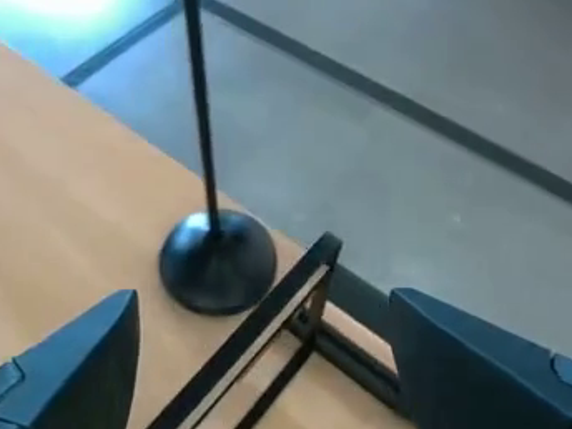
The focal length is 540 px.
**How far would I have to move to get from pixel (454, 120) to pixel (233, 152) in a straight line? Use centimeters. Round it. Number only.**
68

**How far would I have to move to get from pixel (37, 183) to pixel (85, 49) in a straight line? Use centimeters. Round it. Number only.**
170

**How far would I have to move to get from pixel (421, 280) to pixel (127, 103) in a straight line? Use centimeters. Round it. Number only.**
104

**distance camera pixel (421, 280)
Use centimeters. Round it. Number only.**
140

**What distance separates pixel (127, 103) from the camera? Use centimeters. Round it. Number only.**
170

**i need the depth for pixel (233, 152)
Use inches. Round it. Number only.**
63

